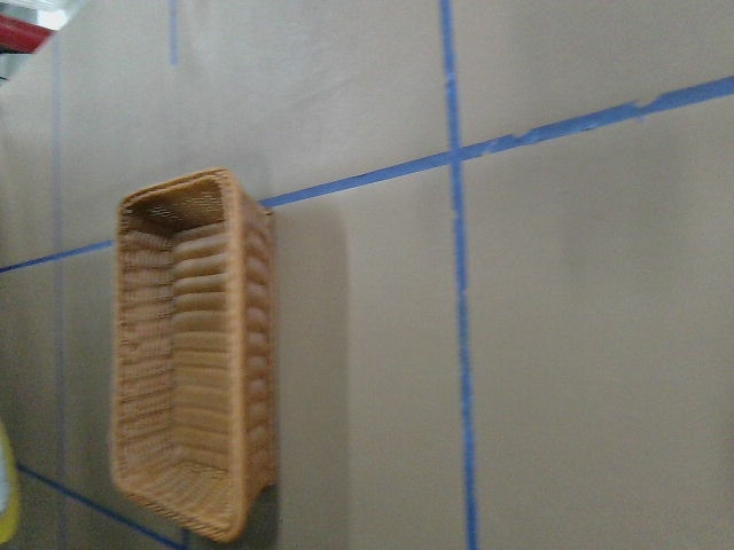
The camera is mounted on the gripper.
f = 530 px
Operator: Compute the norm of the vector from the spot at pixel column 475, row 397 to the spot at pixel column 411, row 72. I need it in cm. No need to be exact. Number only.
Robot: 26
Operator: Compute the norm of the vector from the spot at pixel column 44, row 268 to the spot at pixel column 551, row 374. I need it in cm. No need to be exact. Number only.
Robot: 95
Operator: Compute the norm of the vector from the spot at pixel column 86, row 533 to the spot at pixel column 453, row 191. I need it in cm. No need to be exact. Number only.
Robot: 84
